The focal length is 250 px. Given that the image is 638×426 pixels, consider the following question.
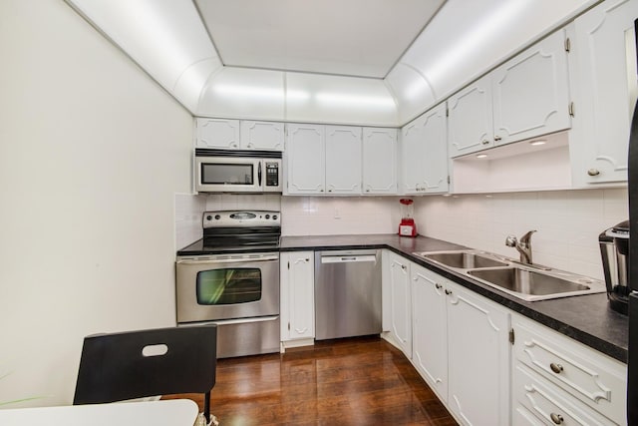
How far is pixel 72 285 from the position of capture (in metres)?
1.04

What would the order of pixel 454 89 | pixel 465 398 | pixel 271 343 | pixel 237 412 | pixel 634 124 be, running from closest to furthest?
pixel 634 124 → pixel 465 398 → pixel 237 412 → pixel 454 89 → pixel 271 343

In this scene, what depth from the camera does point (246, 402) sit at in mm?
1679

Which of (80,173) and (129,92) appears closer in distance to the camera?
(80,173)

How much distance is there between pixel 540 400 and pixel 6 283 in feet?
6.24

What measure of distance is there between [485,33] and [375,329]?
8.06 feet

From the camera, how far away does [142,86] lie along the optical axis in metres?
1.55

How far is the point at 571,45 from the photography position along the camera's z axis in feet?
3.70

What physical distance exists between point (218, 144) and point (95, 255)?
5.08ft

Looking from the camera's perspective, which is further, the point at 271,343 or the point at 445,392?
the point at 271,343

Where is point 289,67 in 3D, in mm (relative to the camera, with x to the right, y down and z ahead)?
(-288, -1423, 2432)

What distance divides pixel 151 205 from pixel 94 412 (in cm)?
133

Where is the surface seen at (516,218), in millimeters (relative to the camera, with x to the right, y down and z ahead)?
(1372, 41, 1725)

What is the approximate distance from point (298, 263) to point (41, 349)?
1.60m

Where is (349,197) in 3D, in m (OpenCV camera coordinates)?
(0.36, -0.19, 2.98)

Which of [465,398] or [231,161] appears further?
[231,161]

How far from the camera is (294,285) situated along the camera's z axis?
2.27 m

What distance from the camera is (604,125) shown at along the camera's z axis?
1.01 meters

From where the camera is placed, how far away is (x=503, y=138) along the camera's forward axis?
1477 millimetres

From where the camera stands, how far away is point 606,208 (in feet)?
4.07

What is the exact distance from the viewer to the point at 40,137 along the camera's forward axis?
902 mm

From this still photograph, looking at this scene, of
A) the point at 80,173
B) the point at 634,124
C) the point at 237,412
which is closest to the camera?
the point at 634,124

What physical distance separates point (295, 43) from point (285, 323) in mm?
2431
